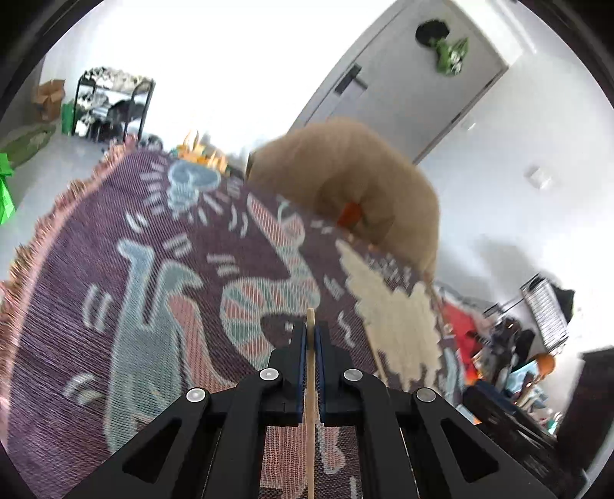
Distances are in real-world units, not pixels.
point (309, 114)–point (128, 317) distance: 1489 millimeters
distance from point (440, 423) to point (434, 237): 616 millimeters
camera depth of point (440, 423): 57 millimeters
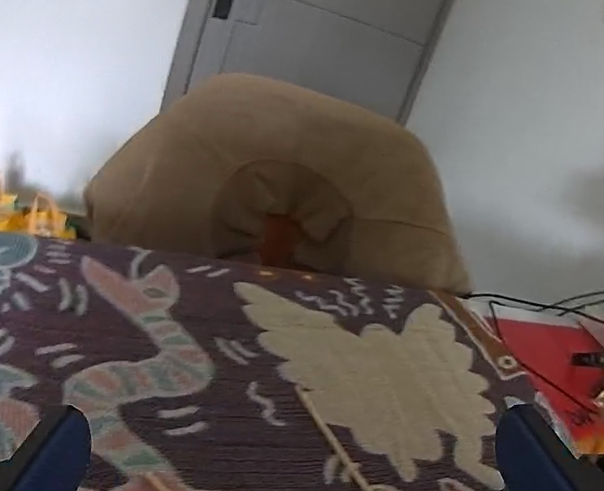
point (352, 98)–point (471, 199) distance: 610 millimeters
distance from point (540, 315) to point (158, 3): 1388 millimeters
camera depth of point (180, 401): 356 millimeters
